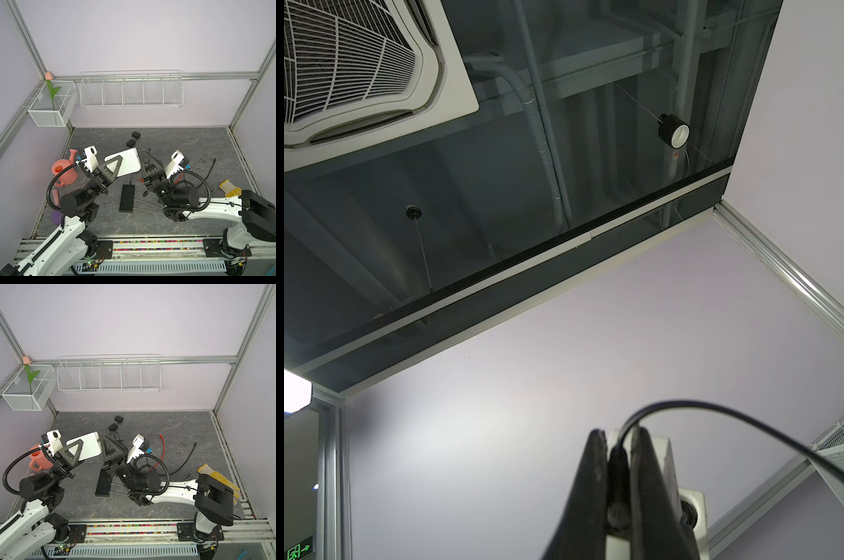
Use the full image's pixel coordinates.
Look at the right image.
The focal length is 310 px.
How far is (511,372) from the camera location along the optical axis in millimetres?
720

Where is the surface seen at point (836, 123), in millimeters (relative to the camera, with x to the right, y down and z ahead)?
(495, -268, 491)

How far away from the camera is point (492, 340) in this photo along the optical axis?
77.6cm

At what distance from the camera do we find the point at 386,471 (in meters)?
0.662

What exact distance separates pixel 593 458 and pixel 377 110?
1.743 metres

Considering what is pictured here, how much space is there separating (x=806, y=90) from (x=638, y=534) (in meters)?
0.747

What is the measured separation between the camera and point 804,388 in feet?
1.871

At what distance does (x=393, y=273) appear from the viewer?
2.674 meters

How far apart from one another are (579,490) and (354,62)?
65.29 inches

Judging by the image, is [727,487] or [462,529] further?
[462,529]

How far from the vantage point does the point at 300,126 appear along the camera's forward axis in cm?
141.1

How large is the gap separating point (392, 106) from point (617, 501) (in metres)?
1.749

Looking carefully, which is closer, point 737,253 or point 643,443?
point 643,443

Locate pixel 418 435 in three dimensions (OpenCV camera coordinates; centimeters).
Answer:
(-27.9, 28.5, 68.8)

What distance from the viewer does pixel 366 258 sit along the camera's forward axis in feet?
8.061

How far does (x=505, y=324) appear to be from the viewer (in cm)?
79.4

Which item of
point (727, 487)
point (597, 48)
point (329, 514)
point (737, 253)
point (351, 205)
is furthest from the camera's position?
point (351, 205)
